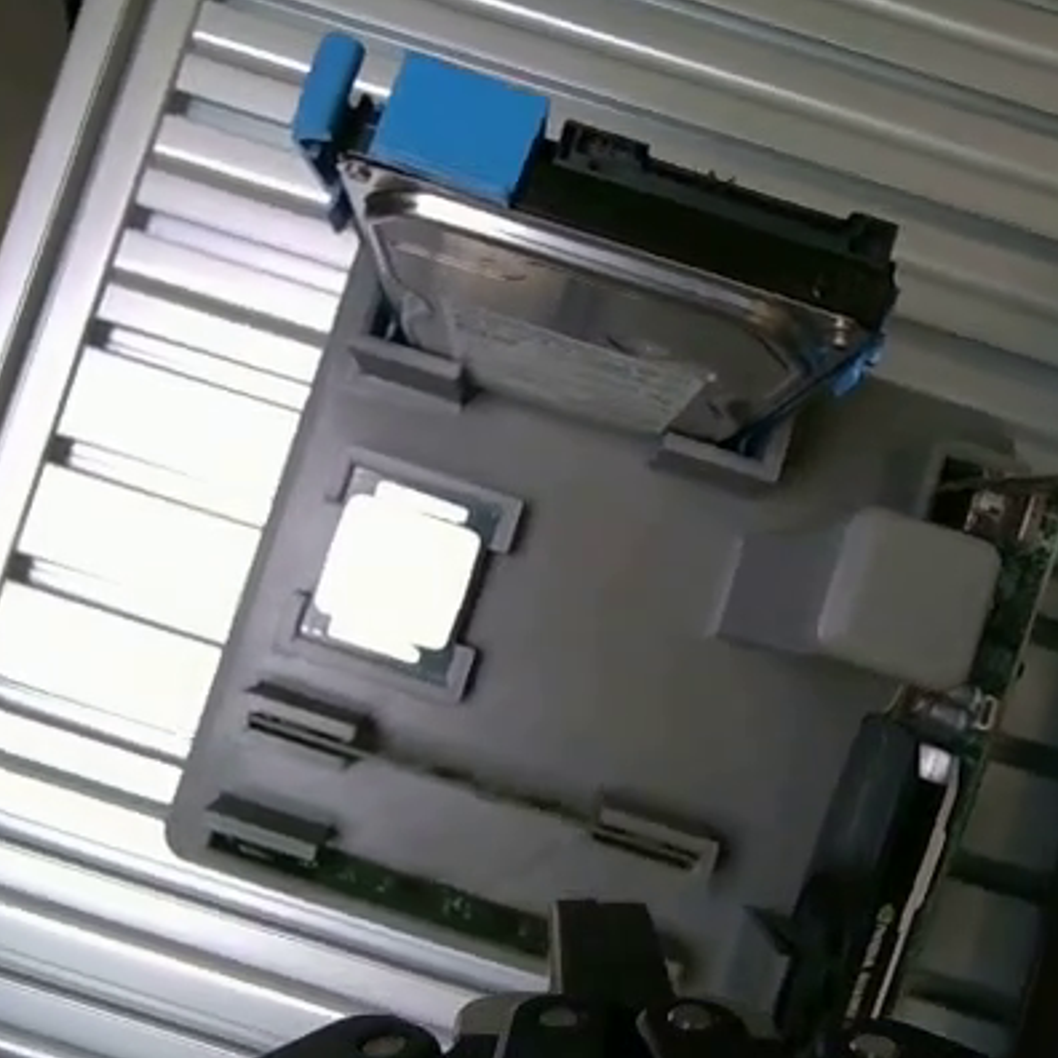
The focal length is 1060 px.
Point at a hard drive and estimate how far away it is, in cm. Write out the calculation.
Pixel: (605, 284)
Edges: (318, 171), (865, 371)
Size in the image = √((865 - 318)² + (371 - 171)²) = 582 px
Actual size ≈ 11.1 cm
Distance = focal length × actual size / size in the image = 1060 × 11.1 / 582 = 20.2 cm
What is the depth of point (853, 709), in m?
0.33
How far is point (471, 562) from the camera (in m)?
0.32
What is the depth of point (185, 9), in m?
0.34
